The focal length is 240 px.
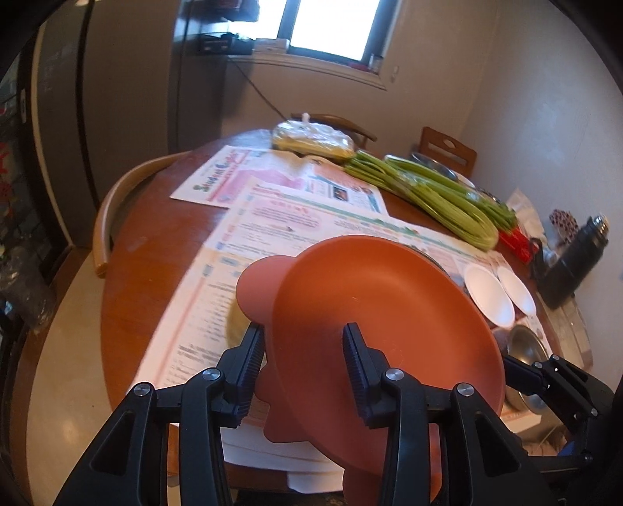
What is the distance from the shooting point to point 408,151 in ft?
4.382

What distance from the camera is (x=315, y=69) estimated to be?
0.995 meters

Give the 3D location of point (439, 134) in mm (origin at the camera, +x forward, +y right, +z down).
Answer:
(1072, 754, -757)

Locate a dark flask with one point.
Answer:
(576, 260)

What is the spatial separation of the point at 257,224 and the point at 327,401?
10.63 inches

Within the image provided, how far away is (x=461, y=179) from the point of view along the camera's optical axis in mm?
652

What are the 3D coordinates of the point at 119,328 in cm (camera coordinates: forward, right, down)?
(17.8, -18.6, 6.2)

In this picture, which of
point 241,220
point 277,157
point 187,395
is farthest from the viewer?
point 277,157

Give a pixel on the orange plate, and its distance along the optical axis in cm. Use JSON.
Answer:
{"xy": [382, 311], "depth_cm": 13.7}

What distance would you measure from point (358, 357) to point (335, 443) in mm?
40

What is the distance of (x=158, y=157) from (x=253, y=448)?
0.933 meters

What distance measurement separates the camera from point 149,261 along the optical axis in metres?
0.242

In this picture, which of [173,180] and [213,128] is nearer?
[173,180]

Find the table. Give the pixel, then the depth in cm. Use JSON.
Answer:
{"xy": [155, 241], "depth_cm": 26.4}

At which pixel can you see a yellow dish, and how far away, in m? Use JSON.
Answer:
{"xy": [235, 323], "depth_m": 0.192}

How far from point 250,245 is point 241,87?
1277 mm

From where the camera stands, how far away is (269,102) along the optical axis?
3.735 ft

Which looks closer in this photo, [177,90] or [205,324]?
[205,324]

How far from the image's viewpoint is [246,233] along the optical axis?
0.307 m

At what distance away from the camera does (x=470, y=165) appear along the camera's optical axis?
1133mm

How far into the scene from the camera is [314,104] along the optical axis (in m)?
1.158
